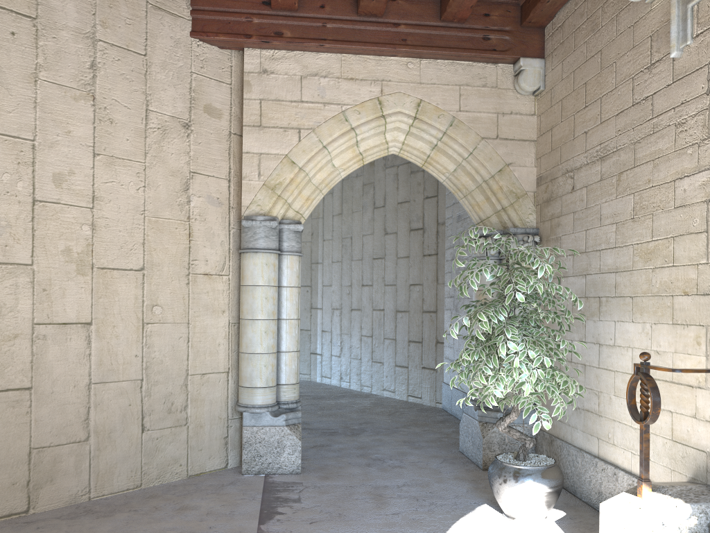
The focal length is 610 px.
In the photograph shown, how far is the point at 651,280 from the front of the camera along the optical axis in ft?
10.1

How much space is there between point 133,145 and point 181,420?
70.2 inches

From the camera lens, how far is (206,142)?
419 cm

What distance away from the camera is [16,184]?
10.8 feet

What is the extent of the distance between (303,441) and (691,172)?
3615mm

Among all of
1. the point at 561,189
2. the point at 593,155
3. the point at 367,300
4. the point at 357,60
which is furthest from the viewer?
the point at 367,300

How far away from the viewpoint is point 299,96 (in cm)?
430

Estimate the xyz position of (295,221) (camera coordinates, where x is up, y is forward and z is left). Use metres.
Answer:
(0.53, 4.42, 0.43)

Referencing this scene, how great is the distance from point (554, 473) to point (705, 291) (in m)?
1.23

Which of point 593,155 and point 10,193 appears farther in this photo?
point 593,155

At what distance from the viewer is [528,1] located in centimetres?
422

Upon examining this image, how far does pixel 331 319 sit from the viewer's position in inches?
351

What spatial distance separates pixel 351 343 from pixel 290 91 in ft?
15.4

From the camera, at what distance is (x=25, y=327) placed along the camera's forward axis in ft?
10.9

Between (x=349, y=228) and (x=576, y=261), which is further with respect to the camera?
(x=349, y=228)

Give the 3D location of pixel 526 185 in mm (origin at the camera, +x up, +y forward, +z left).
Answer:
(800, 4490, -1254)

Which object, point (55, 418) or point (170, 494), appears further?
point (170, 494)

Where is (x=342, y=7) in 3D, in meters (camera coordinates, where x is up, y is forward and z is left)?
(1.97, 4.22, 0.08)

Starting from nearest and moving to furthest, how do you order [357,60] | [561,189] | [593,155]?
[593,155] < [561,189] < [357,60]

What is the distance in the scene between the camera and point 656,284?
3.03 metres

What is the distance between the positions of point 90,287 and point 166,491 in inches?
52.2

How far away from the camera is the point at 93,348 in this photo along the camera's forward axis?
3.61m

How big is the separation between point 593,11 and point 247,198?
2474 mm
